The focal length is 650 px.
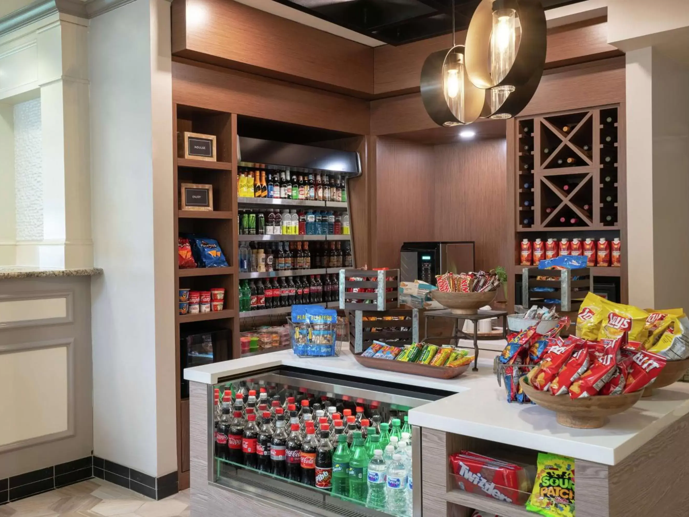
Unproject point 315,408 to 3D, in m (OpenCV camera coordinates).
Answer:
(-0.11, 0.58, 2.54)

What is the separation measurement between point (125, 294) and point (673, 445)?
3179mm

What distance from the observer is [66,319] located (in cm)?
419

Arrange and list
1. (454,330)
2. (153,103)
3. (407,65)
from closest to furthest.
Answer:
(454,330) < (153,103) < (407,65)

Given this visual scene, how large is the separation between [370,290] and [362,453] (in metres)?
0.74

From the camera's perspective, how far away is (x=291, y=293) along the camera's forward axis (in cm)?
493

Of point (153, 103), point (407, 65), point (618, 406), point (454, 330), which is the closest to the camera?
point (618, 406)

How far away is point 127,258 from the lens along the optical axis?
403cm

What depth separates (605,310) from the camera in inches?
85.0

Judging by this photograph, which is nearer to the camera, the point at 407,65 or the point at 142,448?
the point at 142,448

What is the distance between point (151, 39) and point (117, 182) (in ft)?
2.95

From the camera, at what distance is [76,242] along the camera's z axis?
4.23m

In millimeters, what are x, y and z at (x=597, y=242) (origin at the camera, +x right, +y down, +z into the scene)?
(1688, -106, 4331)

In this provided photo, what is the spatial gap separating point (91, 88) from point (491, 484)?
3.69 meters

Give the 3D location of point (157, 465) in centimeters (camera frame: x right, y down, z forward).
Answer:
(-110, 122, 386)

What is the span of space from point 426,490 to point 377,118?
12.8 feet

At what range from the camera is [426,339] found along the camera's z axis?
279cm

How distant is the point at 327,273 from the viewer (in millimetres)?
5248

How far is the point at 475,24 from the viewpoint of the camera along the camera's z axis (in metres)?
2.31

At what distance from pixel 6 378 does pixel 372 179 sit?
9.85 ft

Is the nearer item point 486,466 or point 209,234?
point 486,466

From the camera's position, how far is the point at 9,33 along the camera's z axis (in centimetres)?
464
